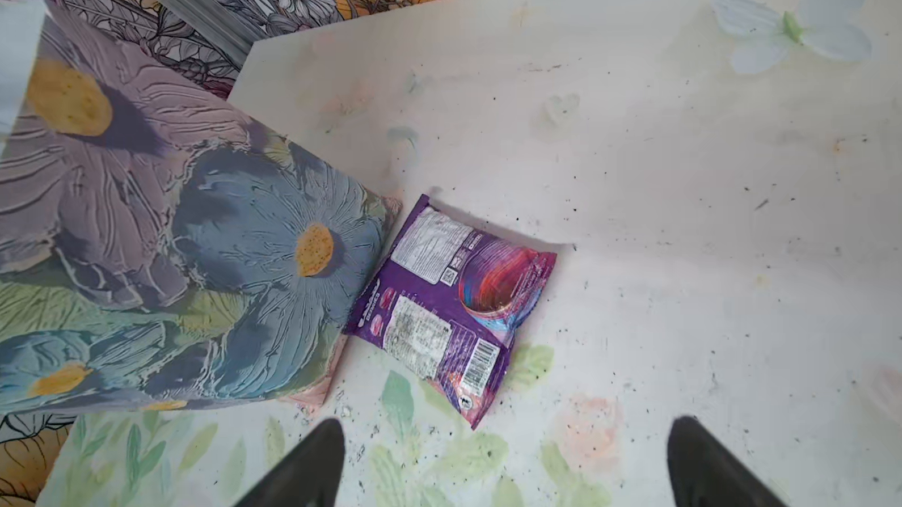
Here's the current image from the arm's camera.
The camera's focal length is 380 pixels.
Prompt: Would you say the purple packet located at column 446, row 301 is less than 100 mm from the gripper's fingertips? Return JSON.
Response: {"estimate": false}

